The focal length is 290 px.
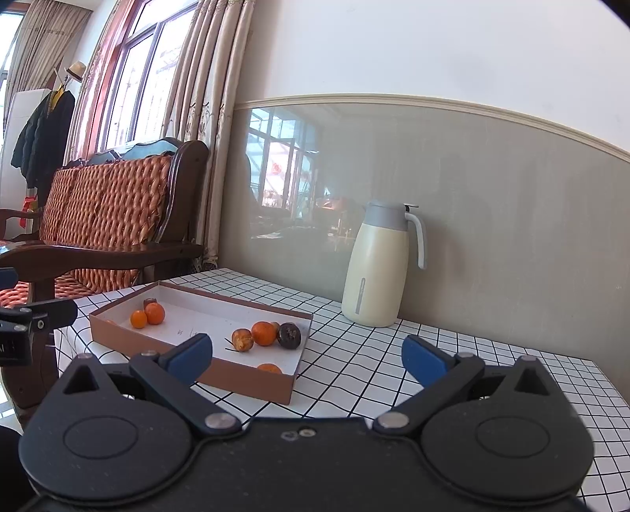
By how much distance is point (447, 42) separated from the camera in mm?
567

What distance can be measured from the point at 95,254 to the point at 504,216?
3.168ft

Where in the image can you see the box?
(239,379)

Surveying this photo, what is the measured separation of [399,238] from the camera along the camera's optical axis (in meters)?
0.589

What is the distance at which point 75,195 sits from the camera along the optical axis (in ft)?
3.772

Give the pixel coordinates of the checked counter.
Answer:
(394, 362)

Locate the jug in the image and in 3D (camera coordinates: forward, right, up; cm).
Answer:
(374, 268), at (59.9, 13.7, -0.1)

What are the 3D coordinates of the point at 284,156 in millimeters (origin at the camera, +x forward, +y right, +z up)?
(825, -71, 330)

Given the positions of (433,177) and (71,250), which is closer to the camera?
(71,250)

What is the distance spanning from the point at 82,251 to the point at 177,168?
39.4cm

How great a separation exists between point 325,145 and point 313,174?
9.0 cm

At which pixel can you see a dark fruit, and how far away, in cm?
[289,336], 47.0 cm

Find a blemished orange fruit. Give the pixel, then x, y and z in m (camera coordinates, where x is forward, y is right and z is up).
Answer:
(242, 340), at (0.436, -0.101, -0.110)

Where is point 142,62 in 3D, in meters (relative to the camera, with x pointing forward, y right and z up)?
(1.389, -1.120, 1.391)

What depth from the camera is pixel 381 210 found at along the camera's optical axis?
0.588m

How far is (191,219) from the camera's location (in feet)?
2.995

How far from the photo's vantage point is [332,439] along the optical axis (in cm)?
5.2

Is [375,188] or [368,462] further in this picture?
[375,188]

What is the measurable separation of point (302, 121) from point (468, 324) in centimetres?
71.6

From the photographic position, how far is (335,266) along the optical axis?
792mm

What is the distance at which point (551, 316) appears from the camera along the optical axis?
539mm

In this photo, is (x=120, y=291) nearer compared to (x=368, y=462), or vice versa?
(x=368, y=462)
